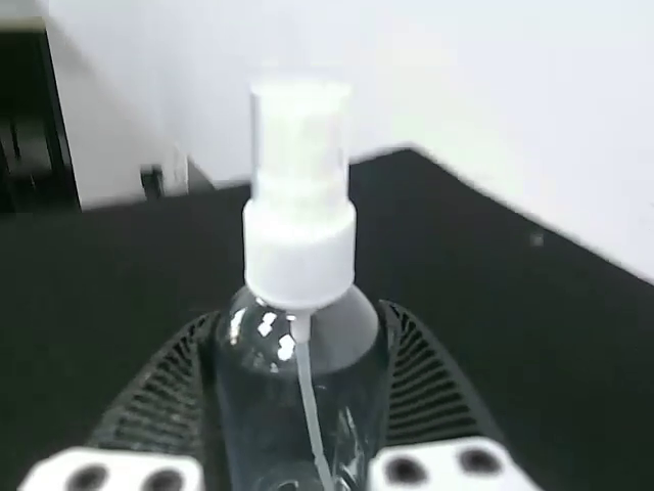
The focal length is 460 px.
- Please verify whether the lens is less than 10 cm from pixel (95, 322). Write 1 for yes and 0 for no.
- 0
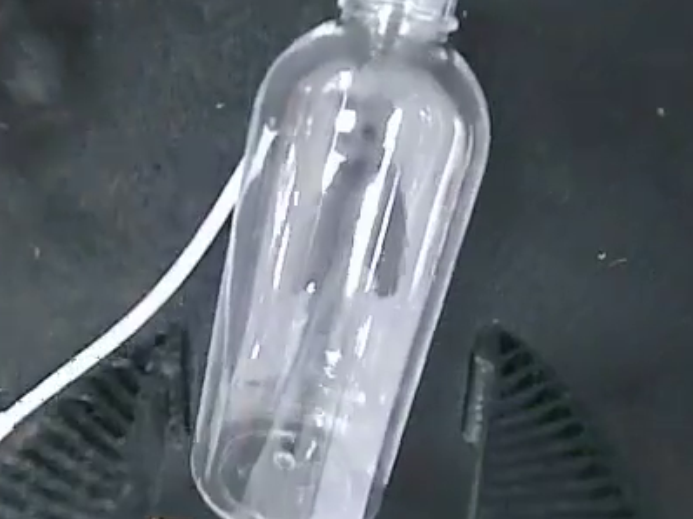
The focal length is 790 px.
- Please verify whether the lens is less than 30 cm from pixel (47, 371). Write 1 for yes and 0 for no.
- 1
